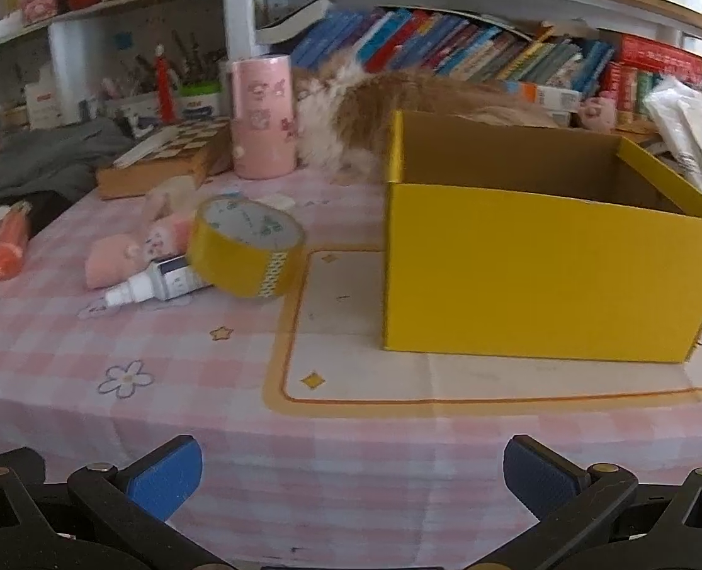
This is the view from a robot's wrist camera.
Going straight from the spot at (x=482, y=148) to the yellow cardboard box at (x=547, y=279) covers 20.5 centimeters.
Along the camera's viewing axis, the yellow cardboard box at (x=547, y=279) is 26.3 centimeters out.
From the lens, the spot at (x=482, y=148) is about 42.5 centimeters away.
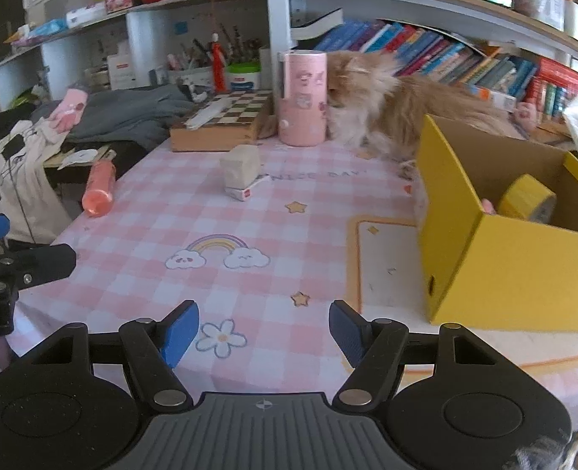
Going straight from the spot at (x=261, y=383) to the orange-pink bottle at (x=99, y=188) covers 31.1 centimeters.
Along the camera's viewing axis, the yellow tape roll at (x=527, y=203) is 27.9 centimeters out.
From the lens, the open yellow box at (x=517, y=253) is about 18.0 centimeters away.
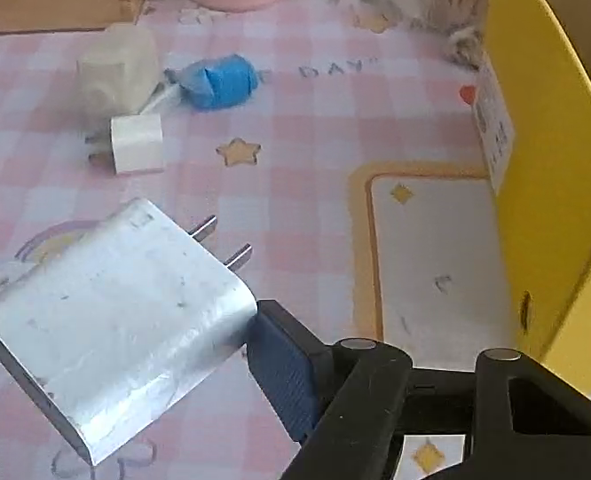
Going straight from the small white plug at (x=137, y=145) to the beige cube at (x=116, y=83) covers 3.8 centimeters.
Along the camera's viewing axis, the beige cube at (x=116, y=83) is 34.8 centimeters out.
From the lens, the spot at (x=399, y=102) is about 42.1 centimeters away.
